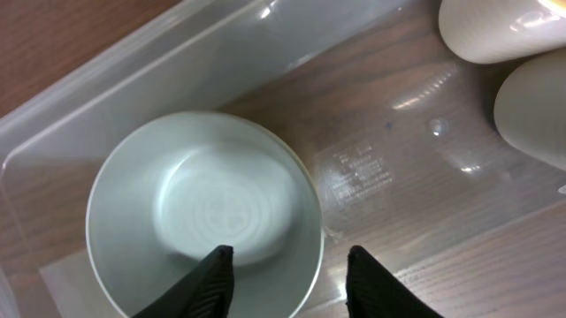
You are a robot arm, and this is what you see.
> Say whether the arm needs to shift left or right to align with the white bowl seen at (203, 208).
left
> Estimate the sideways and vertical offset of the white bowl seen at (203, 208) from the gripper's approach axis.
left: 52 millimetres and down: 38 millimetres
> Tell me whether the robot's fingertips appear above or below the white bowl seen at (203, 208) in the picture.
below
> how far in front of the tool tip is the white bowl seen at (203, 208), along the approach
82 millimetres
